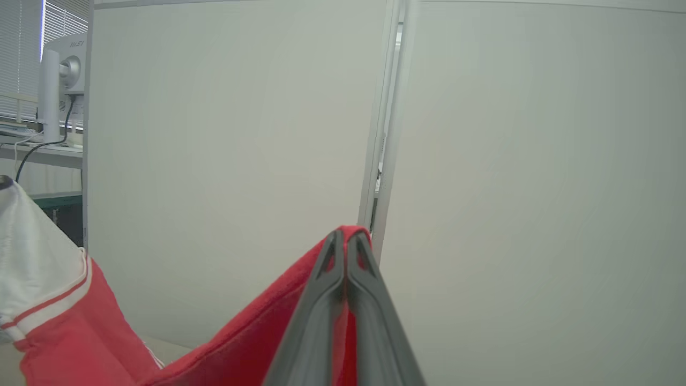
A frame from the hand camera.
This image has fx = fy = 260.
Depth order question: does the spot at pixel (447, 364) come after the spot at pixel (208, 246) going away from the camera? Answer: no
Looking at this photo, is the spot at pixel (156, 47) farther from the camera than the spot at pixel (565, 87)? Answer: yes
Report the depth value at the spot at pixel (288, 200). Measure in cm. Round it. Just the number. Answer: 74
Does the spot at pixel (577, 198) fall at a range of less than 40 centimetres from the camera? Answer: no
